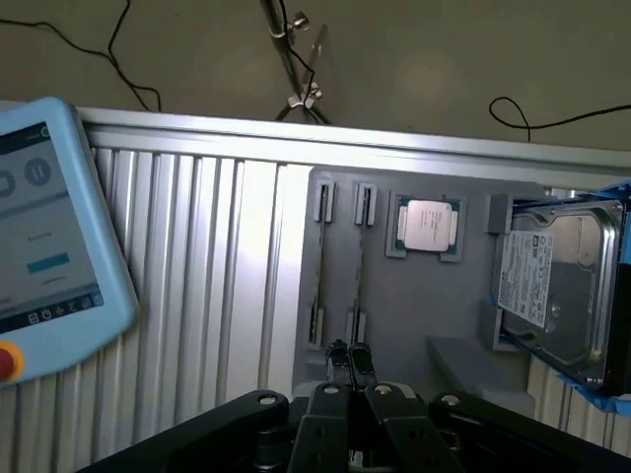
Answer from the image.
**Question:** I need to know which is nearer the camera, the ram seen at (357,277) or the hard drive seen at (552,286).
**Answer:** the hard drive

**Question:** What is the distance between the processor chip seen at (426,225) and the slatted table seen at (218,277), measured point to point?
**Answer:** 193 millimeters

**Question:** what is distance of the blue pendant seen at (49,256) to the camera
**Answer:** 333 millimeters

